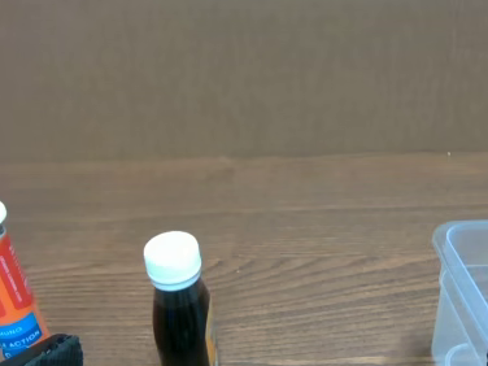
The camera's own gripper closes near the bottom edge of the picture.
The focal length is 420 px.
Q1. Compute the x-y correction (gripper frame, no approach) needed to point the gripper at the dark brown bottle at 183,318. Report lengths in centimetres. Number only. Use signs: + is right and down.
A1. [-5.3, 8.1]

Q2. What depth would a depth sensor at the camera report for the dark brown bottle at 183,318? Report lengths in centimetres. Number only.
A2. 22.9

